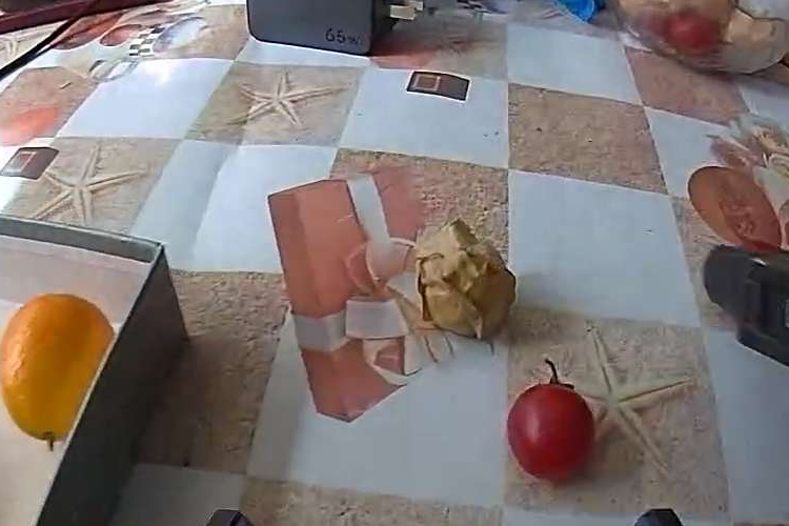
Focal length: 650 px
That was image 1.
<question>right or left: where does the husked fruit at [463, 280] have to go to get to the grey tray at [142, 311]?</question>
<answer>left</answer>
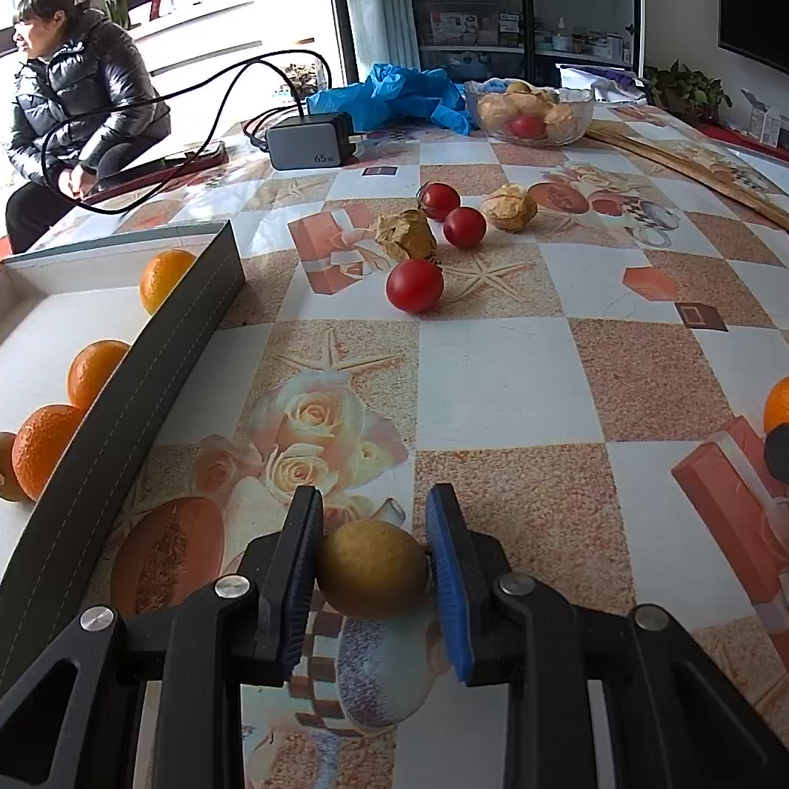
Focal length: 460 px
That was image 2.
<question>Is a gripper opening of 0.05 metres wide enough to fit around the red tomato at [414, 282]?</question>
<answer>Yes</answer>
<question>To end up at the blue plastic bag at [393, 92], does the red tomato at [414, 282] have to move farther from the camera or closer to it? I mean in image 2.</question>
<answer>farther</answer>
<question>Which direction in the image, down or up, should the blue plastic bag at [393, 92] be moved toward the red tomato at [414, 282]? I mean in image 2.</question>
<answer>down</answer>
